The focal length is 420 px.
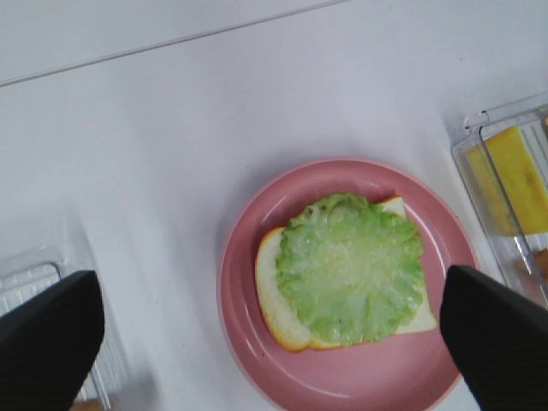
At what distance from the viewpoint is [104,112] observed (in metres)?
0.350

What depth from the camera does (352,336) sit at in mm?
317

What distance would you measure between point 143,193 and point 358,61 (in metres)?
0.224

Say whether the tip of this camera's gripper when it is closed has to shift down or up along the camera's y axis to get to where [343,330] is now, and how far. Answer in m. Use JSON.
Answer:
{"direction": "down", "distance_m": 0.076}

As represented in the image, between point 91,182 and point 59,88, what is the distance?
0.083 metres

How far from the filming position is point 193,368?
1.075 ft

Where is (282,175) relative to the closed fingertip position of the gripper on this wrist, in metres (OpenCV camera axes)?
(0.008, -0.040, 0.209)

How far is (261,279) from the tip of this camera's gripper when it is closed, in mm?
202

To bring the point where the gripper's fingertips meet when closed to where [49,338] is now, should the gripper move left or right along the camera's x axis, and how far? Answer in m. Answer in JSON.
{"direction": "left", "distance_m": 0.049}

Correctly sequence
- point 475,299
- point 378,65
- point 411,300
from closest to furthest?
1. point 475,299
2. point 411,300
3. point 378,65

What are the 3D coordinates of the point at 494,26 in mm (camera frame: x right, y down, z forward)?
(216, -155, 415)

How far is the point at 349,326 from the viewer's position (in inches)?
12.52

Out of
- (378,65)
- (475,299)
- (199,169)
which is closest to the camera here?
(475,299)

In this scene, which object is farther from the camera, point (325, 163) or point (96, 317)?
point (325, 163)

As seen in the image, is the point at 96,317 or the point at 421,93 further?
the point at 421,93

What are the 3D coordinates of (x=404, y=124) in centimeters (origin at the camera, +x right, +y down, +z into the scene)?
(12.0, -5.6, 38.5)

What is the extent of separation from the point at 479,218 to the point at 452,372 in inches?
5.23

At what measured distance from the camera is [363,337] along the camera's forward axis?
0.319m

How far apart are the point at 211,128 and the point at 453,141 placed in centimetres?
21.9

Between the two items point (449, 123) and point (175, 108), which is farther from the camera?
point (449, 123)

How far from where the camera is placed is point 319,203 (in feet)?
1.092

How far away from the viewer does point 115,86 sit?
355mm

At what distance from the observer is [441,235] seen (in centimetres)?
35.5

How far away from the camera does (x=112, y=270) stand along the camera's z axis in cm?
33.2

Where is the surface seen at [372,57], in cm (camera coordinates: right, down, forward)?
(9.3, -11.9, 39.1)

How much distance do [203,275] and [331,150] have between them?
0.153 meters

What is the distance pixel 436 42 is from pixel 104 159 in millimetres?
318
